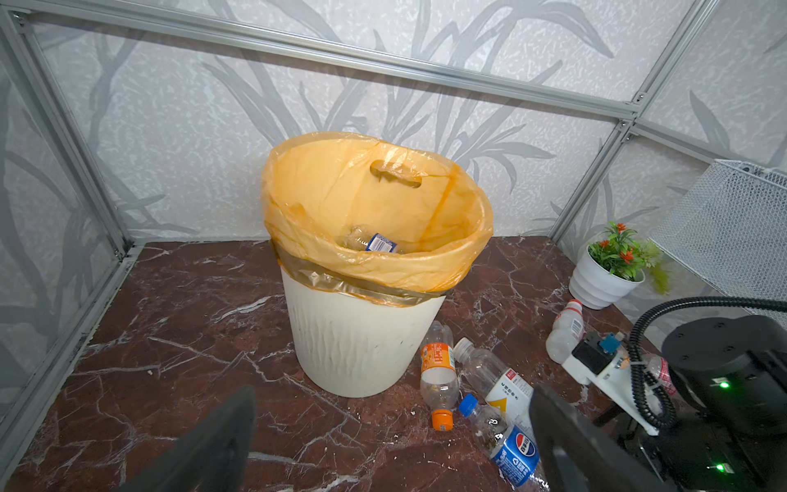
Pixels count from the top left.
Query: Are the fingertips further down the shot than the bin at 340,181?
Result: yes
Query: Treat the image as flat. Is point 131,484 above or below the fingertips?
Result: below
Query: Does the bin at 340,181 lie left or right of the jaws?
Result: left
